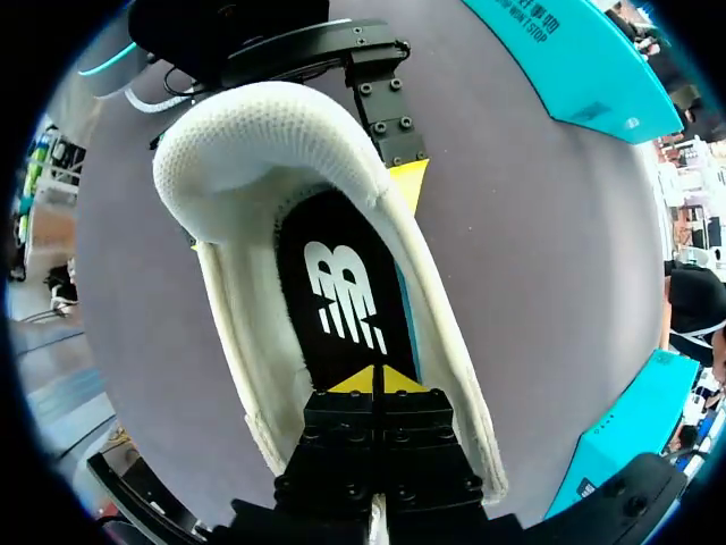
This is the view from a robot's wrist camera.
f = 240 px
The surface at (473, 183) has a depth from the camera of 15.4 centimetres.
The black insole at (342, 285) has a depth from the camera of 11.5 centimetres.
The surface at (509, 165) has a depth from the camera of 15.6 centimetres.
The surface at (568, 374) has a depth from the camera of 17.5 centimetres.
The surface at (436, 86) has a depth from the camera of 14.7 centimetres.
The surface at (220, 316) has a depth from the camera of 8.3 centimetres.
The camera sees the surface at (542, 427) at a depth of 17.8 centimetres.
